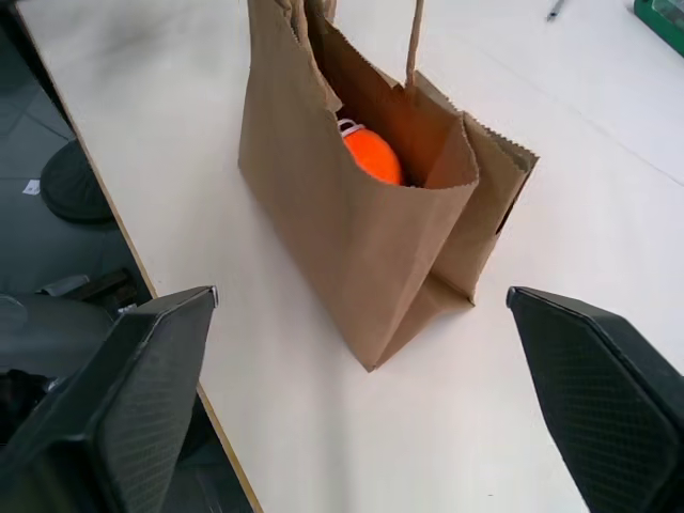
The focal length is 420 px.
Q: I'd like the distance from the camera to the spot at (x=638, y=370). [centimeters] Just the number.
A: 6.2
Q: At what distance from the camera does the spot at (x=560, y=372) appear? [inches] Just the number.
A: 3.2
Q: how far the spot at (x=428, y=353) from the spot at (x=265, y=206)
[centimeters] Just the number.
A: 15.0
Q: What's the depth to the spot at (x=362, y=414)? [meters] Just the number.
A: 0.257
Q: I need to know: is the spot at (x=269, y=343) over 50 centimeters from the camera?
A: no
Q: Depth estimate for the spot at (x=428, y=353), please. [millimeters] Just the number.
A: 274
